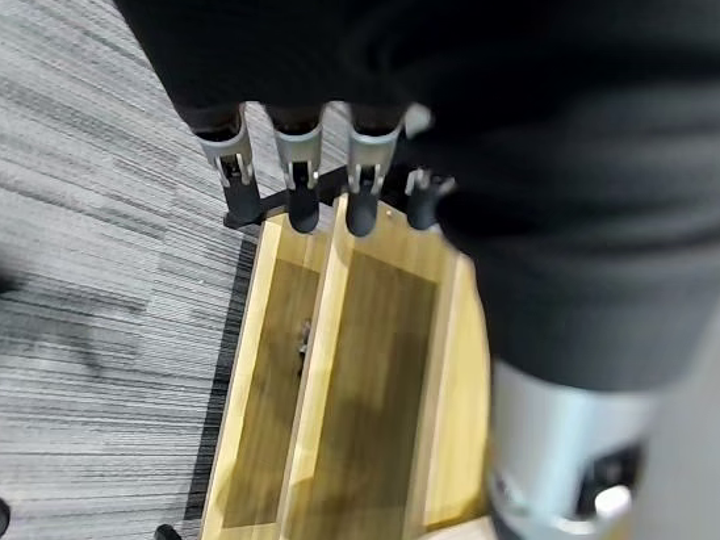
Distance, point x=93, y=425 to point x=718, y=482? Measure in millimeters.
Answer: 723
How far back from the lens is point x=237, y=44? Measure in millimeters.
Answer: 67
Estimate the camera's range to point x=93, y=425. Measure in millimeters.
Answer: 565
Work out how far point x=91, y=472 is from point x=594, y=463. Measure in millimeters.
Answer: 690
